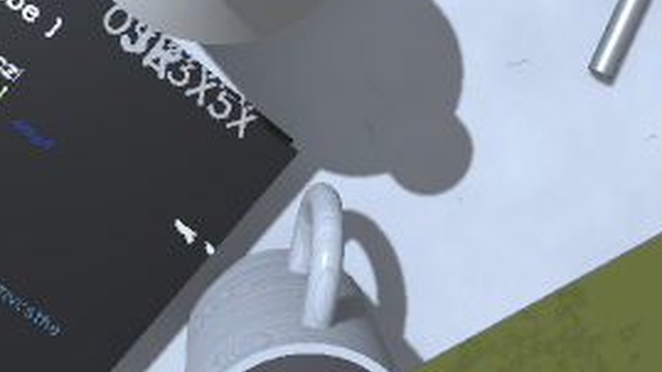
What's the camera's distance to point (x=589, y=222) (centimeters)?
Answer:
Roughly 36.0 centimeters
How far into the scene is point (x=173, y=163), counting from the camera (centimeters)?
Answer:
Roughly 31.2 centimeters
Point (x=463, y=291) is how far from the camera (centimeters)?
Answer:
Roughly 36.0 centimeters
